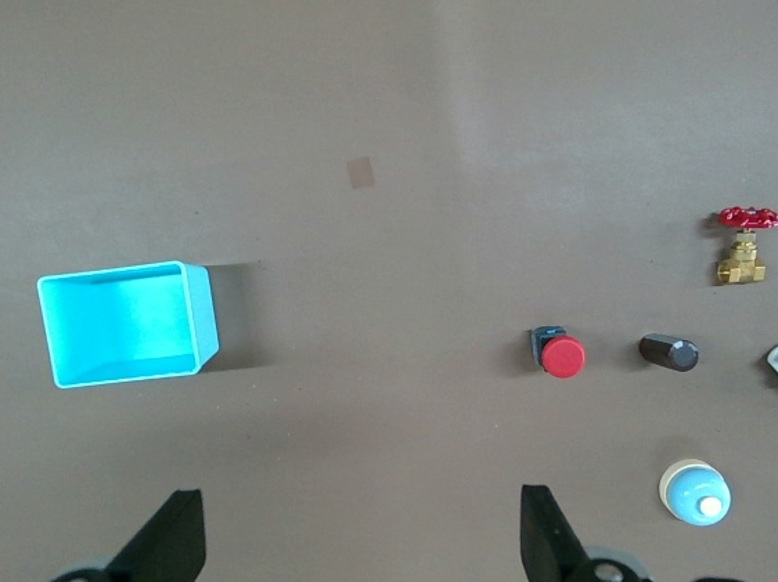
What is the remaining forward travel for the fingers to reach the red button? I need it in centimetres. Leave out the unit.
31.6
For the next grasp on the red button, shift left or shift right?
right
